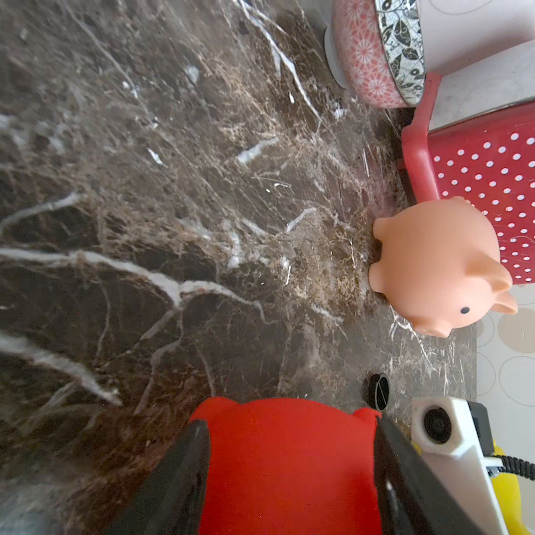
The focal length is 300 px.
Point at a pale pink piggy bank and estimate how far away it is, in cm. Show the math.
Position in the image: (442, 279)
Endpoints: (414, 205), (456, 327)
Size in pixels = sqrt((456 - 414)**2 + (327 - 205)**2) = 129 px
Physical size ~ 10.8 cm
Distance = focal length * physical size / size in pixels = 300 * 10.8 / 129 = 25.1 cm
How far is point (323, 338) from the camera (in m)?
0.231
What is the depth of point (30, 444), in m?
0.098
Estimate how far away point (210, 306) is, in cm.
15.3
